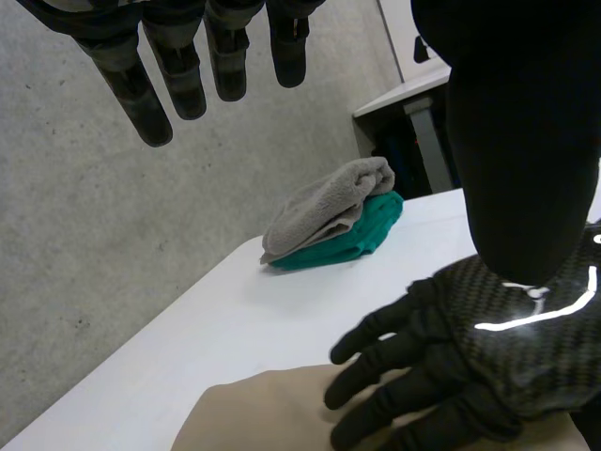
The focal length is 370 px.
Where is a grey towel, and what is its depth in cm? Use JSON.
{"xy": [324, 209], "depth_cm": 52.9}
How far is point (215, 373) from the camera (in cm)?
43.3
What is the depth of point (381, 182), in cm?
61.3
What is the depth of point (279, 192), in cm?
111.7
